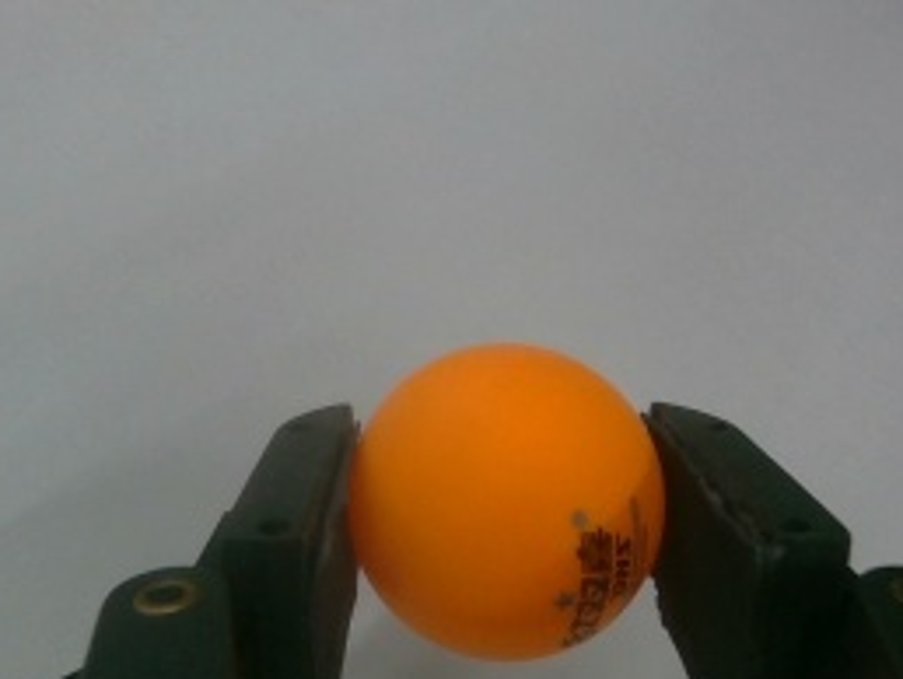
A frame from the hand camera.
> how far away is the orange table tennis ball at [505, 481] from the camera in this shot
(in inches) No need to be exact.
3 in
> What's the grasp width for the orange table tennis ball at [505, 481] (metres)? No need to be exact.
0.03 m
